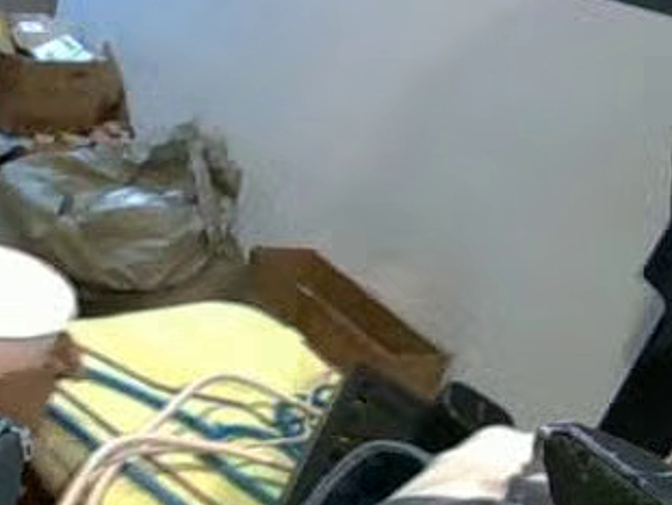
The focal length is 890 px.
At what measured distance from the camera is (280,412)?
1.740 feet

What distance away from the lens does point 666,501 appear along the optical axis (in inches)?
3.51

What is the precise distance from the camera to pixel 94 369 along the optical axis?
504 mm

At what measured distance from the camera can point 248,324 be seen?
620 millimetres

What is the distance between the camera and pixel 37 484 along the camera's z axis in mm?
425

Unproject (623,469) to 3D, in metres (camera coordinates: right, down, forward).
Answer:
(0.031, 0.023, 0.097)

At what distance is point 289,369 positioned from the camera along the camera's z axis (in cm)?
57.6

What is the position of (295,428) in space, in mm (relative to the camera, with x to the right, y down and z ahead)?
(-24, 105, 523)

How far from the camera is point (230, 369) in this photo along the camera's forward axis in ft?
1.813

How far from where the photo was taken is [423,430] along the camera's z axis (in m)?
0.500

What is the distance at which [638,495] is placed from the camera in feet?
0.301
